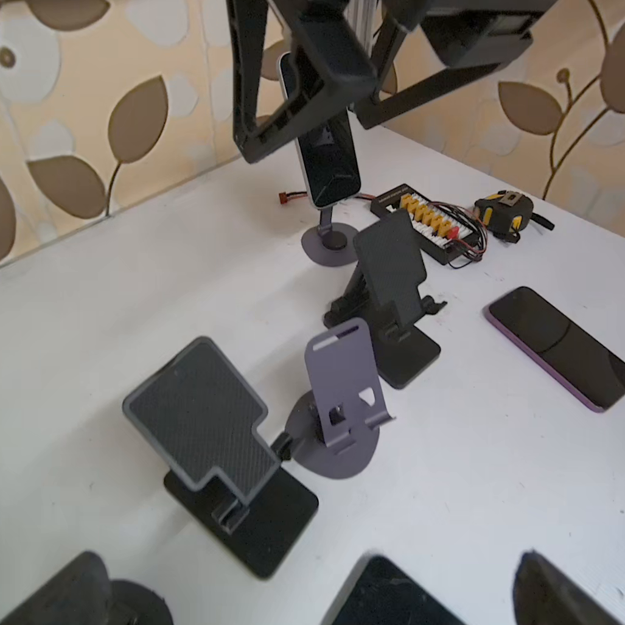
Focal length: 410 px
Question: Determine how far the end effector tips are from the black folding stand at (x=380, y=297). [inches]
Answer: ~11.2 inches

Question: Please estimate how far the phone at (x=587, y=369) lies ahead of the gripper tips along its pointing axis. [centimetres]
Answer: ~29.2 centimetres

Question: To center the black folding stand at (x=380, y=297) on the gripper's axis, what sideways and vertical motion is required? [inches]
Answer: 2.5 inches right / 1.5 inches down

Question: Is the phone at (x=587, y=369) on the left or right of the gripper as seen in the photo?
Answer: right

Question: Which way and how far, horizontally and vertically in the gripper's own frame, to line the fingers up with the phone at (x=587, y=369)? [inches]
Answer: 11.1 inches right / 4.6 inches down

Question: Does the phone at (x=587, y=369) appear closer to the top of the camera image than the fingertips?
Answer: yes

